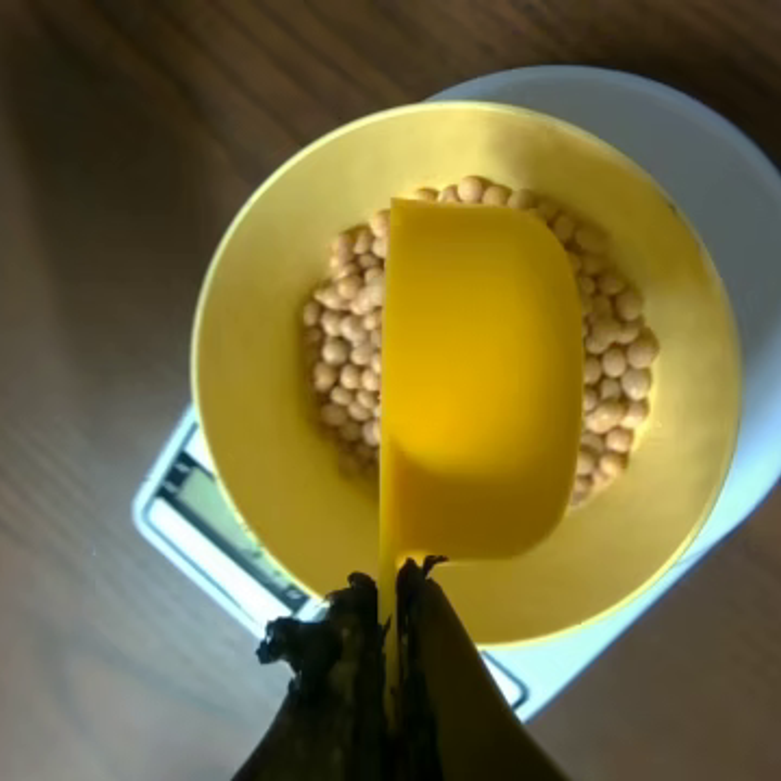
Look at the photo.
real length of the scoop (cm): 5.5
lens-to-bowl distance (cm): 16.6
